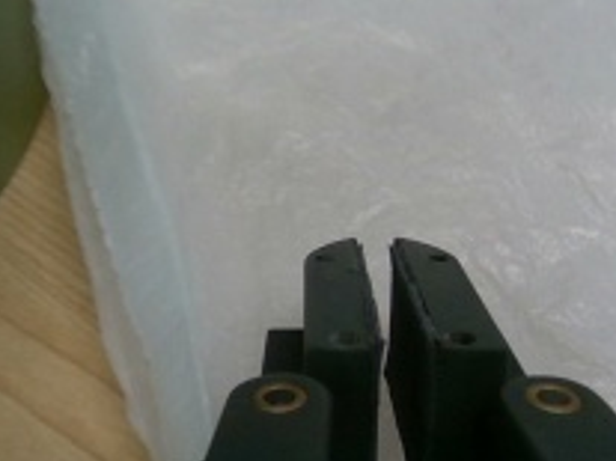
What's the distance from my viewpoint to the surface at (x=132, y=423)? Round it.

5 inches

What depth does the camera see the surface at (x=43, y=388) at? Round it.

5 inches

If you stretched a string from the surface at (x=373, y=60) straight to the surface at (x=43, y=388), how long would it be? Round it.

4 inches

Let me check the distance from the surface at (x=430, y=87) to the surface at (x=75, y=165). Round it.

3 inches

